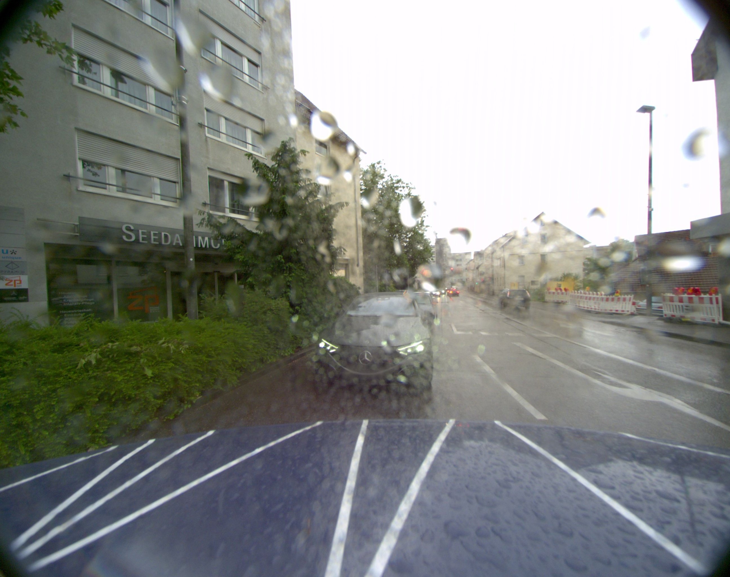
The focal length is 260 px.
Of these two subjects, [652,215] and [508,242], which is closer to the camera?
[652,215]

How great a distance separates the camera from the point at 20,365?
2521mm

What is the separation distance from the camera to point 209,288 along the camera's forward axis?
16.4 meters

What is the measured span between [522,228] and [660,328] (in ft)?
134

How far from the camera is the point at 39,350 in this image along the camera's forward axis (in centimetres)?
281

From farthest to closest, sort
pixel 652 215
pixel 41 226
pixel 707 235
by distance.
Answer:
pixel 652 215
pixel 707 235
pixel 41 226

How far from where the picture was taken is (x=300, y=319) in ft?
22.1

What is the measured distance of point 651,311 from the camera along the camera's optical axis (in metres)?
13.2

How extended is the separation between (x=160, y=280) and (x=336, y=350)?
983 cm

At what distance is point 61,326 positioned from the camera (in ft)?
26.2

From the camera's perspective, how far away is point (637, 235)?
125ft

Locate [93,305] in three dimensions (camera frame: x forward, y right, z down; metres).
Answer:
(8.56, -9.11, 0.48)

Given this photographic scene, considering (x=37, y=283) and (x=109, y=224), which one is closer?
(x=37, y=283)

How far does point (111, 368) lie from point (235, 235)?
477 centimetres

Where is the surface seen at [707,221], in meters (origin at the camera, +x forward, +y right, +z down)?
(8.94, 11.91, -2.42)

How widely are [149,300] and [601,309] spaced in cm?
2304

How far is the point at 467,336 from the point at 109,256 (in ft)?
40.6

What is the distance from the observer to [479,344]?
7.79 m

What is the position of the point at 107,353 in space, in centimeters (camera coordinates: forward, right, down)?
(308, -311, 74)

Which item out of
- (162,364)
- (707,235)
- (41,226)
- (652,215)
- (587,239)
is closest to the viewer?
(162,364)

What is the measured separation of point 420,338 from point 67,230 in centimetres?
885

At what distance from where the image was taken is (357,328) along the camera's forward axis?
4608 mm

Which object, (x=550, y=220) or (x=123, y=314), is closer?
(x=123, y=314)
